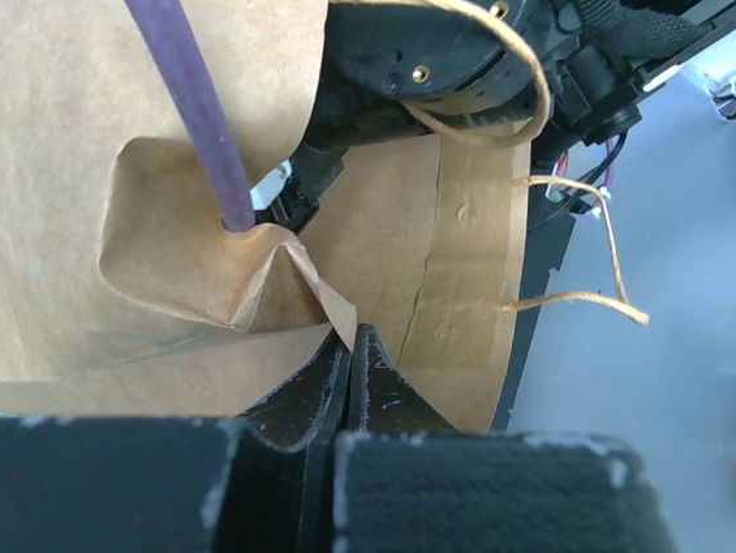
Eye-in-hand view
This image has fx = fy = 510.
Q1. Distance of the point at (x=503, y=98) from the lens? Tell me briefly.
A1. It's about 14.7 centimetres away.

Q2. What is the distance between the camera and the point at (x=328, y=44)? Tell me briefly.
A2. Maybe 12.8 centimetres.

Q3. camera to the point at (x=326, y=428) distance pls
Tell me briefly.
A3. 7.7 centimetres, roughly.

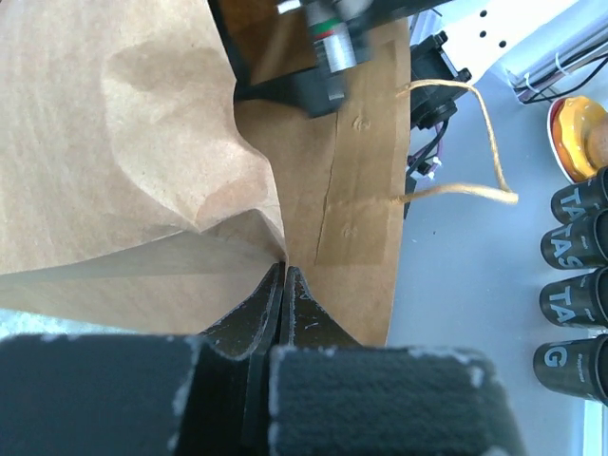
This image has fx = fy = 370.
Q4. Distance of the point at (x=503, y=298) from the lens? Tell me briefly.
A4. It's about 54.2 centimetres away.

Q5. What is the distance between the camera and the point at (x=470, y=222)? Tell me briefly.
A5. Maybe 55.5 centimetres.

Q6. camera to the point at (x=595, y=217) distance pls
Tell me briefly.
A6. 53.2 centimetres, roughly.

